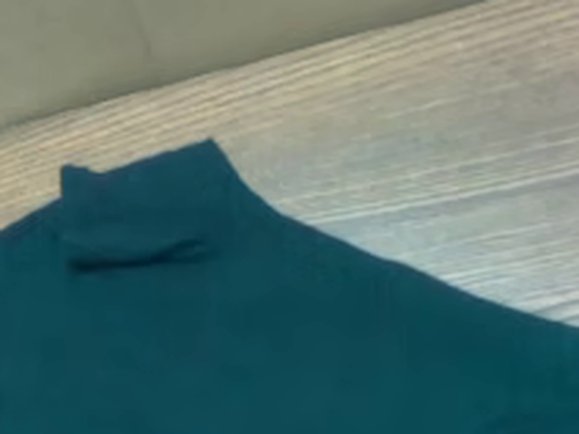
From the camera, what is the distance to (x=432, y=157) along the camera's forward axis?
0.676 m

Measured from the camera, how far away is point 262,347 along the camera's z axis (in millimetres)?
615

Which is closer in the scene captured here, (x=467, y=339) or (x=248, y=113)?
(x=467, y=339)

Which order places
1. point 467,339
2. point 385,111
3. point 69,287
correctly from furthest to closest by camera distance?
point 385,111 > point 69,287 > point 467,339

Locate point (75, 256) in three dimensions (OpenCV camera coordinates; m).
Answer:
(-0.162, 0.030, 0.660)

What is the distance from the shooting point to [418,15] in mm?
747

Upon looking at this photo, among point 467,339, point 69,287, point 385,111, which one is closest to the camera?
point 467,339

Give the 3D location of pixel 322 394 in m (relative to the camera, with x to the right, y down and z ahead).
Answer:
(0.019, 0.116, 0.595)

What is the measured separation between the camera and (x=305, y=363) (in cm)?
60.7

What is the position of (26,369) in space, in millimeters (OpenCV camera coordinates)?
(-190, 111, 621)

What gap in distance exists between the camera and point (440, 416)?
0.581 metres

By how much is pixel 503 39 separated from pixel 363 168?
0.148m

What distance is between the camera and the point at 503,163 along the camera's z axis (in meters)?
0.668

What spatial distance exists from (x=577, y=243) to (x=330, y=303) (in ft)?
0.534

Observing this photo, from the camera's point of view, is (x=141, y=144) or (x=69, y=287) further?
(x=141, y=144)

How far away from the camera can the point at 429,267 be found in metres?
0.634

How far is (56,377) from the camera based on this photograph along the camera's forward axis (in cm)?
61.6

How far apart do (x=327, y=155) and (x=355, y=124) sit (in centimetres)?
3.3

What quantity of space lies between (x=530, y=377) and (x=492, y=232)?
0.105 metres

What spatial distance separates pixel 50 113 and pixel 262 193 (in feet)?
0.664

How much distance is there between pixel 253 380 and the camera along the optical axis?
60.3 cm

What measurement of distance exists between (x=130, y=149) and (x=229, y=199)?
98mm

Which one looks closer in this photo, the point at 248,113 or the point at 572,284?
the point at 572,284
